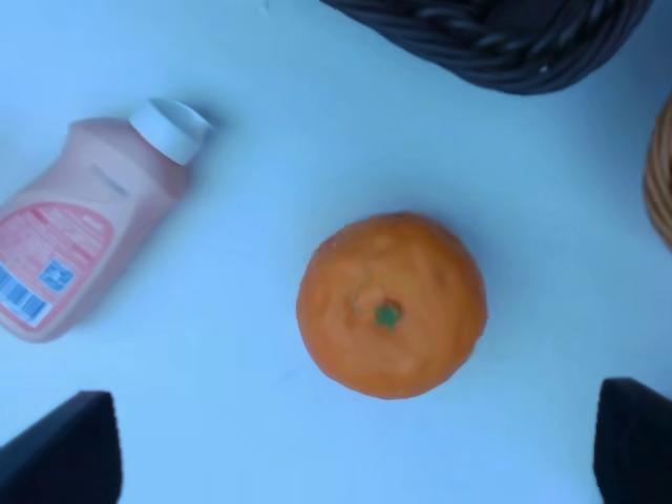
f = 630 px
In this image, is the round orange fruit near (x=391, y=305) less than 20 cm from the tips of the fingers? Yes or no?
Yes
